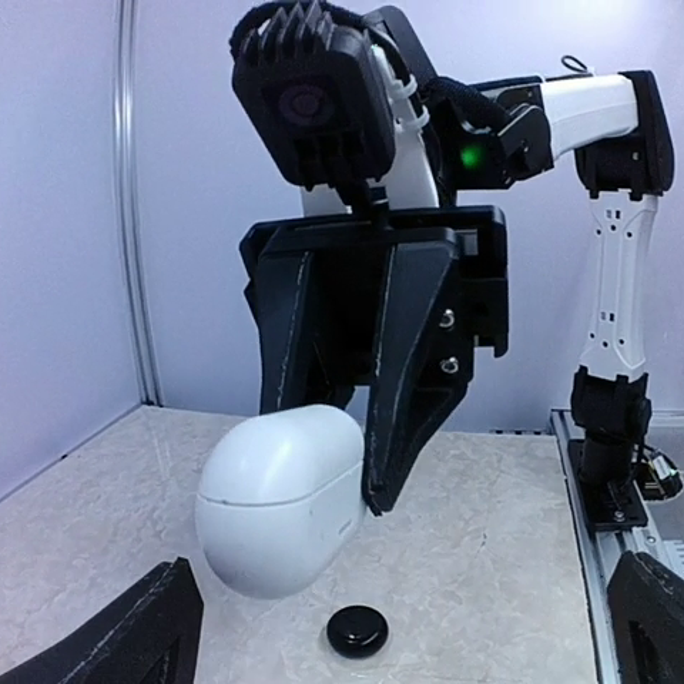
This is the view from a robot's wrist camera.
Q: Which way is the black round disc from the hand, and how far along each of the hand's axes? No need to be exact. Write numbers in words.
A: thirty millimetres to the left, two hundred sixty-nine millimetres down and one hundred fifty-seven millimetres forward
